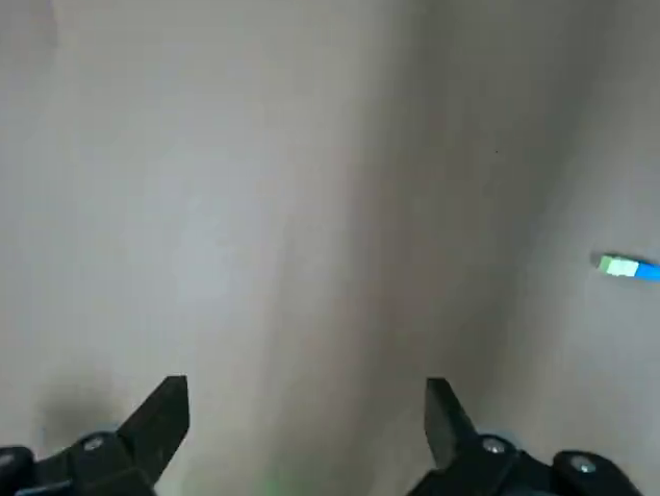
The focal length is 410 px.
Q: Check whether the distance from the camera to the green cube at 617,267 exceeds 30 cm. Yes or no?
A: Yes.
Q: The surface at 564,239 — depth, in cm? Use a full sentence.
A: The surface at 564,239 is at a depth of 55.4 cm.
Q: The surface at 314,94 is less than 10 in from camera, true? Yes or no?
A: No.
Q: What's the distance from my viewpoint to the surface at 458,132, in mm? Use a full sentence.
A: Measured from the camera, the surface at 458,132 is 515 mm away.
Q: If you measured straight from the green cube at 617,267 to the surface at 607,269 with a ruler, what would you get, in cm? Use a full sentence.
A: Measured point to point, the green cube at 617,267 and the surface at 607,269 are 1.3 cm apart.
